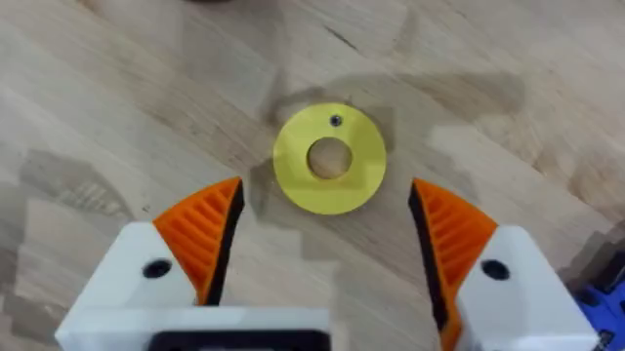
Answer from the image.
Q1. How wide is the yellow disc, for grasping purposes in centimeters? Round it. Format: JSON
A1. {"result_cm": 9}

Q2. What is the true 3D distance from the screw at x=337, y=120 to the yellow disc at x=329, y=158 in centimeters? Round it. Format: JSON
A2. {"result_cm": 4}

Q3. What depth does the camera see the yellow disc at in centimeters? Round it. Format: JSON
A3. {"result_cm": 30}

